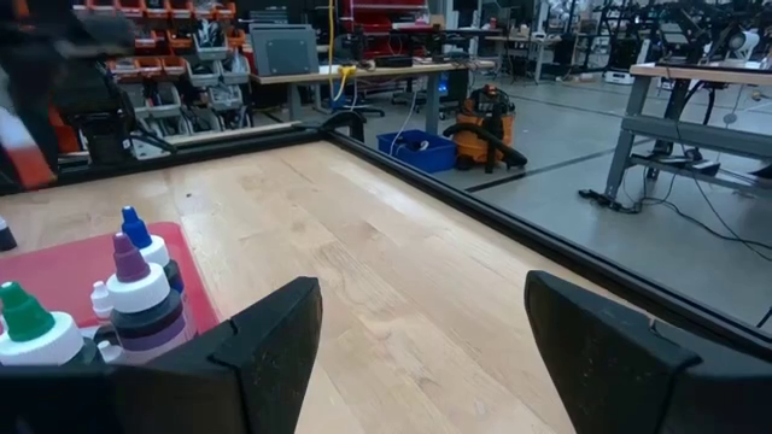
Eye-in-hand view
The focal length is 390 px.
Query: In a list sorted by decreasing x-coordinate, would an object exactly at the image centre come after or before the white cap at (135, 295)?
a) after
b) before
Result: b
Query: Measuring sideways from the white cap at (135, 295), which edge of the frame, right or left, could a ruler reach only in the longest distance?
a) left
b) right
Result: b
